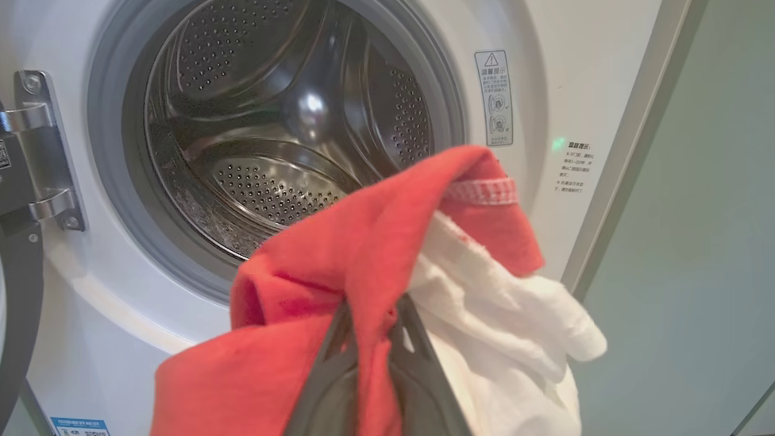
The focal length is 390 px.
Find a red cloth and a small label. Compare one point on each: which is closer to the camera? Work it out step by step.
Red cloth: pixel (343, 254), depth ≈ 10.1 cm
Small label: pixel (491, 59), depth ≈ 32.7 cm
Depths: 10.1 < 32.7
Answer: red cloth
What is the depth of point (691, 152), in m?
0.37
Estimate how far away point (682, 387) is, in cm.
56.7
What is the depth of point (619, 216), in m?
0.40
